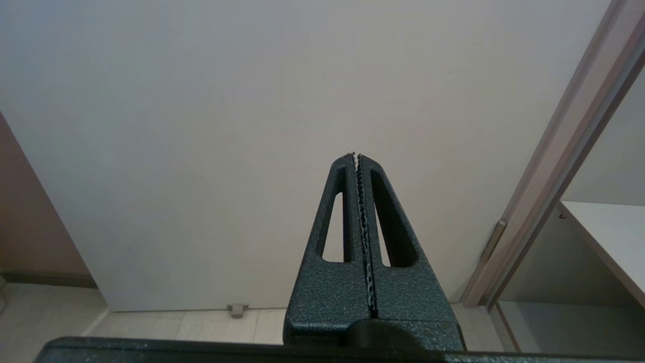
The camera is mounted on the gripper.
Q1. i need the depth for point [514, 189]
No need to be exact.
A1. The depth of point [514, 189] is 66 cm.

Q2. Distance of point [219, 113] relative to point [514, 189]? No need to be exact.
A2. The direct distance between point [514, 189] and point [219, 113] works out to 59 cm.

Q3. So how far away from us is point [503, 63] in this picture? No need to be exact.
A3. Point [503, 63] lies at roughly 50 cm from the camera.

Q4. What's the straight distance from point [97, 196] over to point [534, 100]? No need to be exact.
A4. A string stretched from point [97, 196] to point [534, 100] would measure 81 cm.

